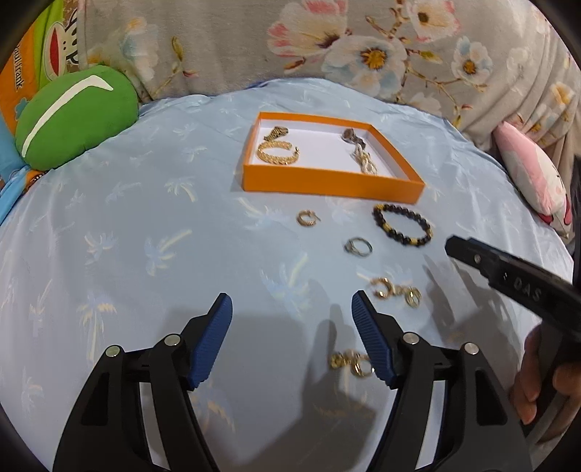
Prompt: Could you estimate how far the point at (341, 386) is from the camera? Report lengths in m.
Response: 0.106 m

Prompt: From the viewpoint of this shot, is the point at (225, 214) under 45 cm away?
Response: yes

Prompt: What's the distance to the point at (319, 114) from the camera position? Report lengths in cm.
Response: 40.6 cm

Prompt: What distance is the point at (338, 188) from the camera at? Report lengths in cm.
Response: 22.7 cm

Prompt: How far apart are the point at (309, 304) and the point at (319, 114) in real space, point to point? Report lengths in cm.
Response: 39.5 cm

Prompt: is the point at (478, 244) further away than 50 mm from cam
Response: yes

